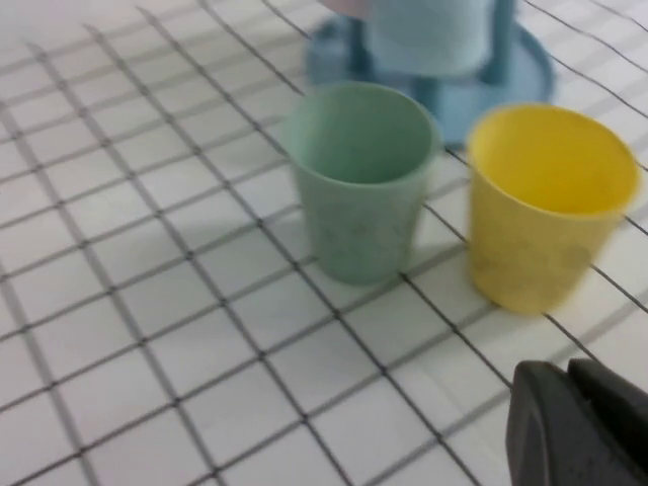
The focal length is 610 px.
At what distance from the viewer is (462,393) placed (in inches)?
12.18

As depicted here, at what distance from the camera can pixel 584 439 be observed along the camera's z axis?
83 mm

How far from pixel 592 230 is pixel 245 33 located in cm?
35.6

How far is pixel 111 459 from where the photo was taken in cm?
28.4

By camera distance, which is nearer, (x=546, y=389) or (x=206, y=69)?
(x=546, y=389)

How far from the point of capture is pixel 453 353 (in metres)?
0.325

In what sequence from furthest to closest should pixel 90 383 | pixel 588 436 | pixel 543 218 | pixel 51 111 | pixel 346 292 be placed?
pixel 51 111 > pixel 346 292 > pixel 90 383 > pixel 543 218 > pixel 588 436

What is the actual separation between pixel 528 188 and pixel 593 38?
0.842ft

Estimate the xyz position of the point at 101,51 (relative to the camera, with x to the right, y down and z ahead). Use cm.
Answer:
(-17.7, -16.3, 50.0)

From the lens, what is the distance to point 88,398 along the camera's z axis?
303 millimetres

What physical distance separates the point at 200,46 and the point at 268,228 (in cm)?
21.4

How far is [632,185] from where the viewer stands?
29.0 cm

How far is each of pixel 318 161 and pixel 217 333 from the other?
111 millimetres

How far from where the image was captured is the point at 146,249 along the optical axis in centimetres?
36.6

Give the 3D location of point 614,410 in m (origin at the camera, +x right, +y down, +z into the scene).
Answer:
(0.044, 0.024, 0.092)

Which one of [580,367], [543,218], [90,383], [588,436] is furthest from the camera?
[90,383]

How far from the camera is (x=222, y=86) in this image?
1.559 feet

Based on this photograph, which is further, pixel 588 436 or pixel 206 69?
pixel 206 69

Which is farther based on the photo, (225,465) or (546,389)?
(225,465)

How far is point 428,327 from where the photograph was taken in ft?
1.101

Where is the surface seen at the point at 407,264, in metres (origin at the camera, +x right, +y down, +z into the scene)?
(0.052, 0.008, 0.365)

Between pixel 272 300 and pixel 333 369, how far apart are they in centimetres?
5.5

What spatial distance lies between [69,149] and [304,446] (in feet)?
0.871
